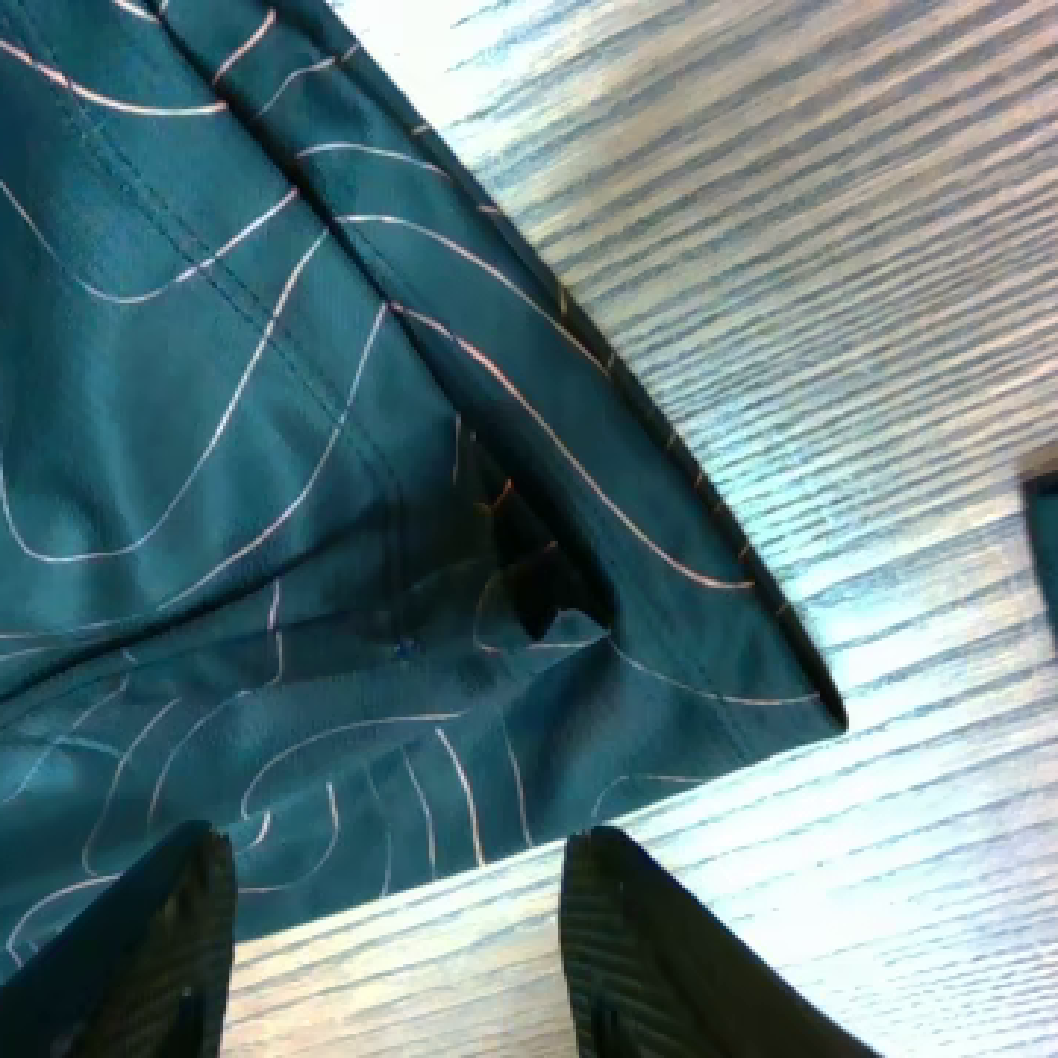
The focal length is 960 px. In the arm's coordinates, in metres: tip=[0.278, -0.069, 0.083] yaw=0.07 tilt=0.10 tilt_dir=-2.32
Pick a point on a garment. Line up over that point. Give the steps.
Garment: pixel (80, 489)
Going straight down, the gripper lands at: (432, 495)
Error right in the picture ≈ -0.061 m
Error up in the picture ≈ 0.001 m
Picture right, in the arm's axes = (cos(yaw), sin(yaw)) = (cos(0.07), sin(0.07)) = (0.998, 0.070)
Picture up, in the arm's axes = (-sin(yaw), cos(yaw)) = (-0.070, 0.998)
Move = error right × picture right + error up × picture up = -0.061 × (0.998, 0.070) + 0.001 × (-0.070, 0.998) = (-0.061, -0.003) m
New position = tip + move = (0.278, -0.069) + (-0.061, -0.003) = (0.217, -0.072) m
Distance to move = √((-0.061)² + (-0.003)²) = 0.061 m
Lined up before the move (within 0.02 m)? 0.061 ≥ 0.02, so no
